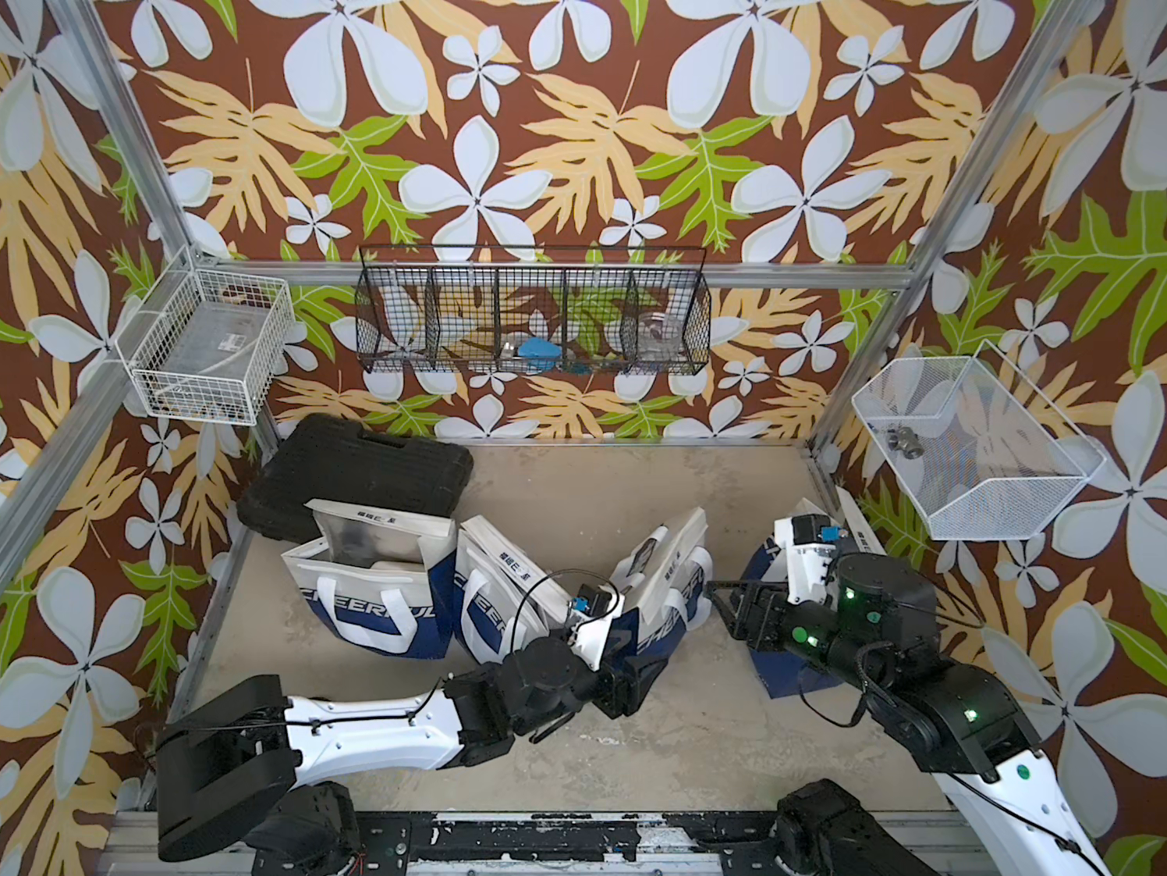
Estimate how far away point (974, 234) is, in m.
0.854
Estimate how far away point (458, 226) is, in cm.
90.5
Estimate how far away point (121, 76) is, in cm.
75.2
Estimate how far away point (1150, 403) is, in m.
0.599
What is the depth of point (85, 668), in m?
0.723
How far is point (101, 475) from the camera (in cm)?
75.0
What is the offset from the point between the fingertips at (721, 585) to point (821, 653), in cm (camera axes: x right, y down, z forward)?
5.1, 4.6, -12.9
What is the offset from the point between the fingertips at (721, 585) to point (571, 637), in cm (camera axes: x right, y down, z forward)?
-18.1, 5.5, -2.5
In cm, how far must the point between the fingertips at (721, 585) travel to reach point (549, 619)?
20.9
